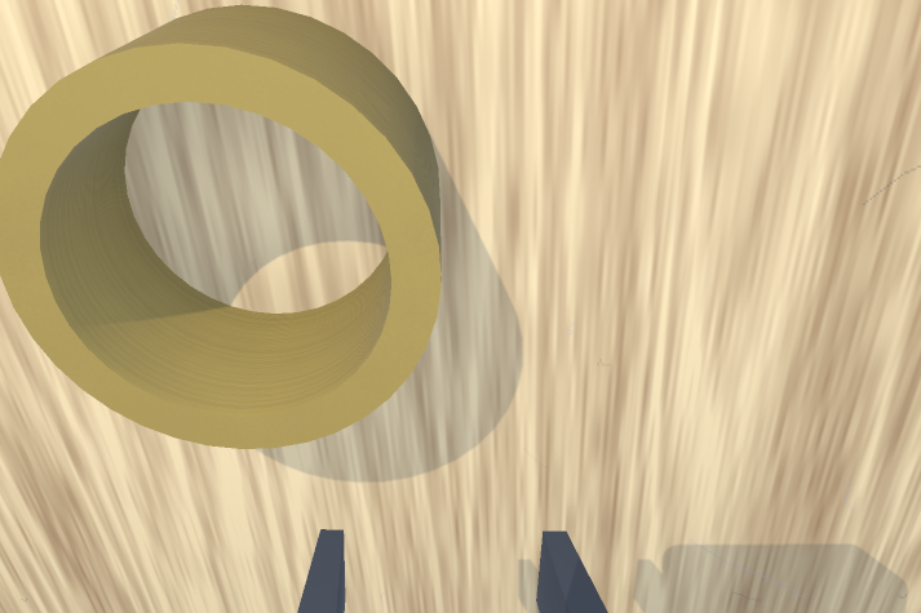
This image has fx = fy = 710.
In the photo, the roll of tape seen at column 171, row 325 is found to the left of the gripper.
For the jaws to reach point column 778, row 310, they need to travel 10.1 centimetres to the right, 1.5 centimetres up and 8.7 centimetres forward.
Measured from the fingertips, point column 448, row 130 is 10.7 centimetres away.
